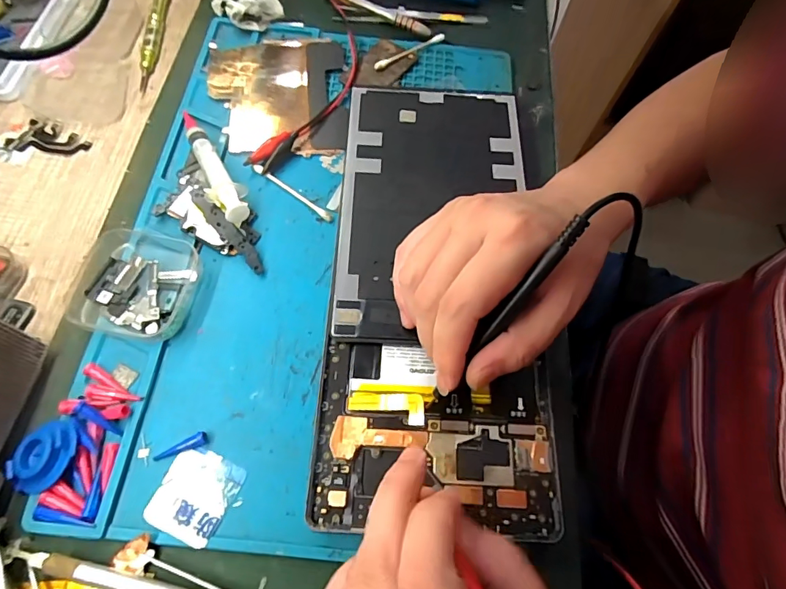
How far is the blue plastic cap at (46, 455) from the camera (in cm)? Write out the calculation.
Edges: (71, 417), (18, 491)
Real size ≈ 4.5 cm
Size in pixels = sqrt((71 - 18)^2 + (491 - 417)^2) = 91 px
Focal length ≈ 450 px
Depth = focal length * real size / size in pixels = 450 * 4.5 / 91 = 22.3 cm
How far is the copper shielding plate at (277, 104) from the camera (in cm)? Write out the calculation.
Edges: (208, 67), (343, 67)
Real size ≈ 10.2 cm
Size in pixels = 343 - 208 = 135 px
Depth = focal length * real size / size in pixels = 450 * 10.2 / 135 = 34.0 cm
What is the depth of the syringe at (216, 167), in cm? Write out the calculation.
Edges: (183, 115), (245, 221)
Real size ≈ 8.1 cm
Size in pixels = sqrt((245 - 183)^2 + (221 - 115)^2) = 123 px
Depth = focal length * real size / size in pixels = 450 * 8.1 / 123 = 29.6 cm
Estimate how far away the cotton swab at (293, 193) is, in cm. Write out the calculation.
Edges: (252, 165), (332, 219)
Real size ≈ 6.5 cm
Size in pixels = sqrt((332 - 252)^2 + (219 - 165)^2) = 97 px
Depth = focal length * real size / size in pixels = 450 * 6.5 / 97 = 30.2 cm
